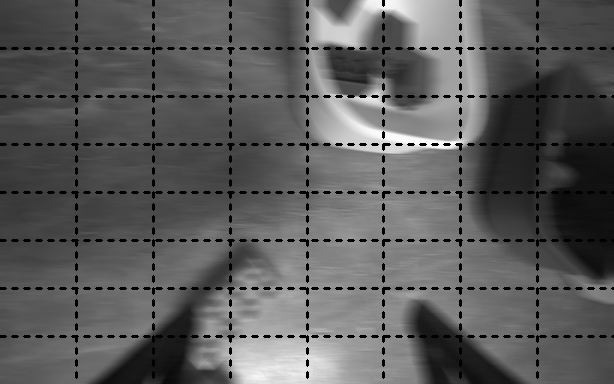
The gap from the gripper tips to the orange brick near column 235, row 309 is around 7.3cm.
